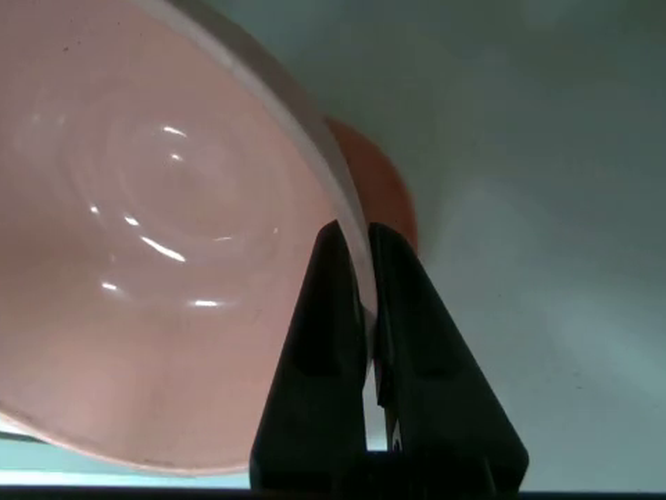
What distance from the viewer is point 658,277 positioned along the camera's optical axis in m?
0.21

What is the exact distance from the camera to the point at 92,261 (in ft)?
0.53

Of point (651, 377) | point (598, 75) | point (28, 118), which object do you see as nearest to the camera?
point (28, 118)

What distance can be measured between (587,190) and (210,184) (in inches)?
7.55

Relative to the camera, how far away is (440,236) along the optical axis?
0.24 metres

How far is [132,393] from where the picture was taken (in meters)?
0.16

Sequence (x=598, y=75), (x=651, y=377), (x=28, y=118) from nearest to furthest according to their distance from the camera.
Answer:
(x=28, y=118), (x=651, y=377), (x=598, y=75)

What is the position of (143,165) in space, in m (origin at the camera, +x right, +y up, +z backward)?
(-0.061, 0.027, -0.145)

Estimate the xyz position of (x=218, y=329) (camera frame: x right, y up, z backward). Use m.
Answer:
(-0.040, -0.028, -0.159)

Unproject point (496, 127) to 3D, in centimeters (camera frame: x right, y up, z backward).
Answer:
(9.4, 7.1, -26.4)

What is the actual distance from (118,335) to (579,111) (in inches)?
10.27

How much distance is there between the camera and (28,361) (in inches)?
5.95

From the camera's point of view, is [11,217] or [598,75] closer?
[11,217]

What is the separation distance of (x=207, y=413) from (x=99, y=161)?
0.291 ft

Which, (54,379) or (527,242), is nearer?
(54,379)

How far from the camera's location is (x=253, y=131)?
0.13 meters

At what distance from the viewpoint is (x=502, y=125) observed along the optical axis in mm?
264

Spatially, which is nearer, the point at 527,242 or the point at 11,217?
the point at 11,217

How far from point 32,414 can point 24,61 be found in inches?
4.28

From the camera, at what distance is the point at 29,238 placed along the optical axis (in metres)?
0.15

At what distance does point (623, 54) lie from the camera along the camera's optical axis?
10.65 inches

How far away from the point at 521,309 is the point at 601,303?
0.114 ft

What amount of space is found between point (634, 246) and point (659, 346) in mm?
48
